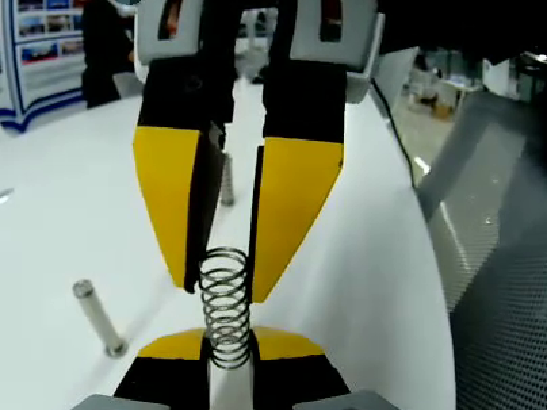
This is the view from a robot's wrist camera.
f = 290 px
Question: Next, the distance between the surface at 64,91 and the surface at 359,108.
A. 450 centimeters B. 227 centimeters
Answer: B

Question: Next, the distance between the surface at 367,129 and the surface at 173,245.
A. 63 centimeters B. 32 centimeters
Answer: A

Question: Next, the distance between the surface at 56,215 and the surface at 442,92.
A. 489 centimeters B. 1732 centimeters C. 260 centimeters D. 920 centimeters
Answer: A

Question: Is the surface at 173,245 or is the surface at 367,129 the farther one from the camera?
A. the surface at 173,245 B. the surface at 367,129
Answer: B

